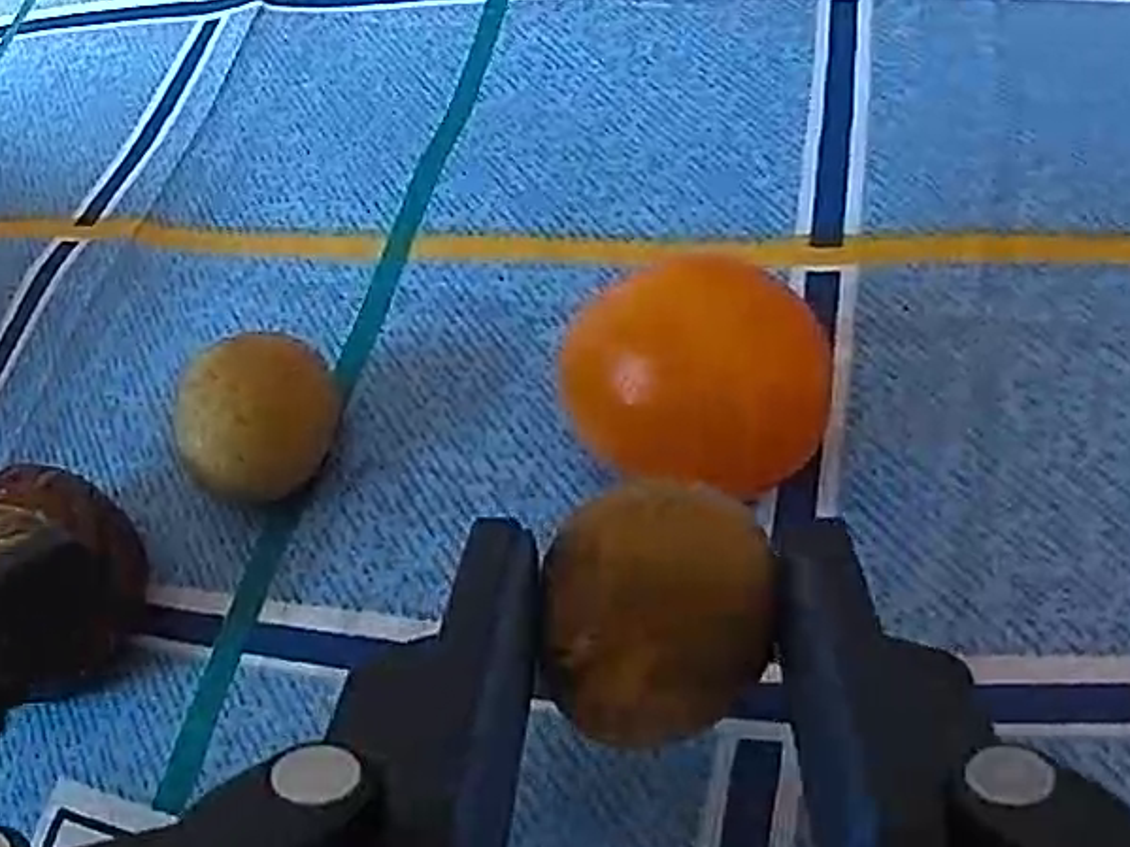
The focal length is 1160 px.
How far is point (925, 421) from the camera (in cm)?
16.5
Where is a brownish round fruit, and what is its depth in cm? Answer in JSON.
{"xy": [659, 612], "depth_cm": 10.8}
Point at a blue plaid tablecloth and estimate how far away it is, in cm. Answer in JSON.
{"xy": [1013, 89], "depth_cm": 21.4}
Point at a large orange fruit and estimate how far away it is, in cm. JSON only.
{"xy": [697, 372], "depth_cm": 15.1}
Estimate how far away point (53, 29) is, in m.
0.29
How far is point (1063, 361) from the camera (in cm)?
16.8
